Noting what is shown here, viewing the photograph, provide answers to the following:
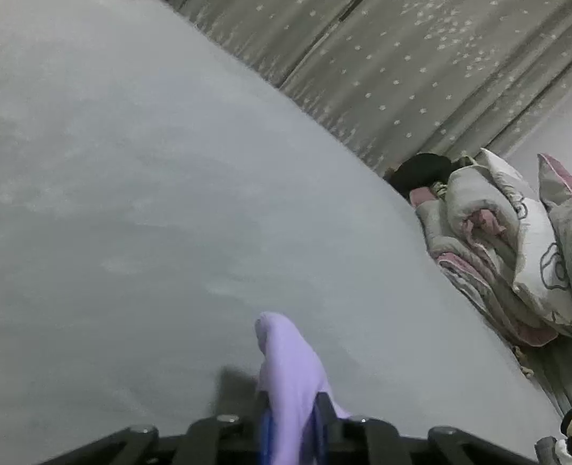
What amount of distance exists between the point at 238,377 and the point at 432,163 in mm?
1930

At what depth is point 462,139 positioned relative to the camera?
2.287 meters

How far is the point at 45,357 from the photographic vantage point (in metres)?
0.131

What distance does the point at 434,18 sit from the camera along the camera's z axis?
2.041 metres

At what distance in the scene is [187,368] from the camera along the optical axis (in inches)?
7.09

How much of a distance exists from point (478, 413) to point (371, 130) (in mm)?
2130

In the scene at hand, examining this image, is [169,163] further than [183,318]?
Yes

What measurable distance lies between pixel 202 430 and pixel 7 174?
0.621 feet

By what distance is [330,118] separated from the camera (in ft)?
7.697

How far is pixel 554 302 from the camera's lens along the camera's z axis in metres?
0.840

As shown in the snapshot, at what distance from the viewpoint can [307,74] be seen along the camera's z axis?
2.262m

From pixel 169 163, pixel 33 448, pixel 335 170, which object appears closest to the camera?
pixel 33 448

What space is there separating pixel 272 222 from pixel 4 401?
30.9 centimetres

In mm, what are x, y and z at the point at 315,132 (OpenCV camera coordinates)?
(83, -287, 1122)

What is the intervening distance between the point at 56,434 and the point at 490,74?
8.654 ft

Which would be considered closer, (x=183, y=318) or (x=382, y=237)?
(x=183, y=318)

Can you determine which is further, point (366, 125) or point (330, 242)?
point (366, 125)

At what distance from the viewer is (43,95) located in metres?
0.276

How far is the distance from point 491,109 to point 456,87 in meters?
0.269

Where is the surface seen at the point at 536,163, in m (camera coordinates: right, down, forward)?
(1.484, -0.483, 2.049)

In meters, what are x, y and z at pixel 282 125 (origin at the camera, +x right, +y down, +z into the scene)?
(-0.007, -0.239, 0.869)

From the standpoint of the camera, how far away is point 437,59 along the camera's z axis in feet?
7.012

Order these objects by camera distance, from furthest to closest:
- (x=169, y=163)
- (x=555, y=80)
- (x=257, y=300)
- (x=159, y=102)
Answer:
(x=555, y=80) > (x=159, y=102) > (x=169, y=163) > (x=257, y=300)
